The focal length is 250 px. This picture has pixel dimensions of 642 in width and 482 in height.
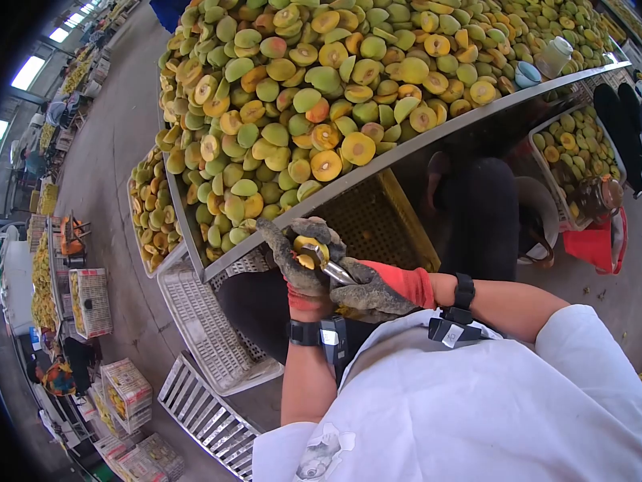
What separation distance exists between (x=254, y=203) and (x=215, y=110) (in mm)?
227

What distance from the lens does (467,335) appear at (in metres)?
0.260

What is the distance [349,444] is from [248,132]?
21.34 inches

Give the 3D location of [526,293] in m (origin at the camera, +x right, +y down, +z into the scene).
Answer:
(0.254, 0.063, 0.224)

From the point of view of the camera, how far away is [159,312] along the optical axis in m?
1.170

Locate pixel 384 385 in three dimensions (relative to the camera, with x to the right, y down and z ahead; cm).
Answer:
(6.9, 16.5, 24.0)

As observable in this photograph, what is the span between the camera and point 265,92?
1.456ft

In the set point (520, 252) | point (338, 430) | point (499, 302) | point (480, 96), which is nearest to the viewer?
point (338, 430)

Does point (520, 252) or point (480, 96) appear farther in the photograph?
point (520, 252)

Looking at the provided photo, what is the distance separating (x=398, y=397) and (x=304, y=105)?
49.2 cm

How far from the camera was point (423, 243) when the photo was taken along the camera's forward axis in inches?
23.42

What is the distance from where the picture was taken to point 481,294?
0.256m

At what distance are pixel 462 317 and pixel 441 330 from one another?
3.2cm

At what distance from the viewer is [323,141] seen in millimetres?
460

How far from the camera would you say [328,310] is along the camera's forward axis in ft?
1.160

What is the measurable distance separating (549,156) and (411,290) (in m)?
0.697

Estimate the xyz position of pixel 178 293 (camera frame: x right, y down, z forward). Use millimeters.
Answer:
(-566, 197, 838)

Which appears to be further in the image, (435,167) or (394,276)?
(435,167)

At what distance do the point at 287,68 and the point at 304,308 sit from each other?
1.455ft

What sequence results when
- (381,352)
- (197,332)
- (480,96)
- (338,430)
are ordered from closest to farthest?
(338,430) → (381,352) → (480,96) → (197,332)

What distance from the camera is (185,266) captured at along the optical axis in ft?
2.985

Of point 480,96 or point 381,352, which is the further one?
point 480,96

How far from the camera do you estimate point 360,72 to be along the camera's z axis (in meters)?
0.398
